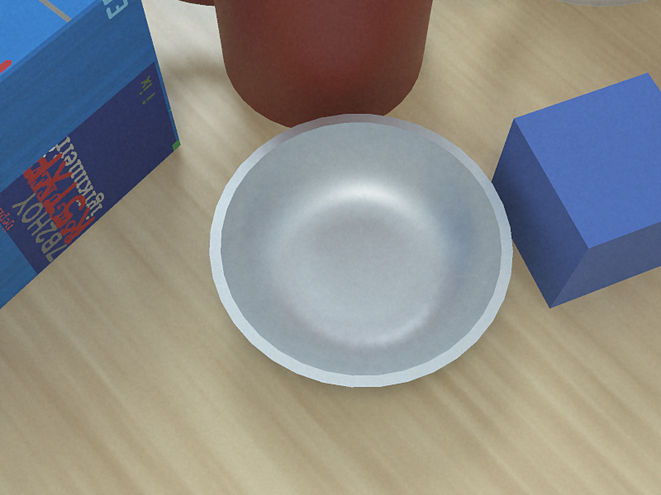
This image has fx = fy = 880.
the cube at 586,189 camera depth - 22.3 centimeters
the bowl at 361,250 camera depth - 25.6 centimeters
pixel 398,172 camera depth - 26.1 centimeters
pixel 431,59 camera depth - 29.1 centimeters
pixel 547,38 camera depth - 29.5 centimeters
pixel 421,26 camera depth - 25.8 centimeters
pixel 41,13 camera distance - 20.1 centimeters
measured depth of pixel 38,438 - 23.6 centimeters
